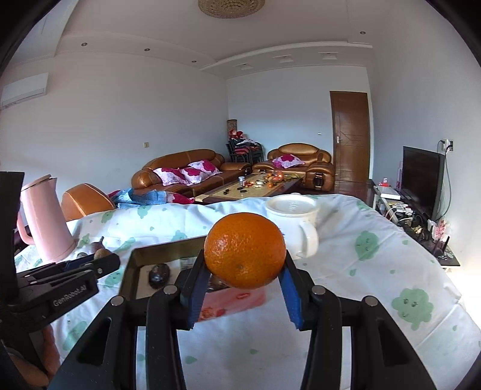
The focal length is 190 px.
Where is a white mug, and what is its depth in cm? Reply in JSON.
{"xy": [293, 211], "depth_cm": 29.9}
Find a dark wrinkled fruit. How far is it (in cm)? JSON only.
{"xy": [159, 274], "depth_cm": 25.7}
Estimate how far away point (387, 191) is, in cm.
145.7
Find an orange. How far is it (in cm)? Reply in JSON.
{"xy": [244, 247], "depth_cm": 9.6}
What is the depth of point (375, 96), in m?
2.54
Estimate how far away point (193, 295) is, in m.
0.07
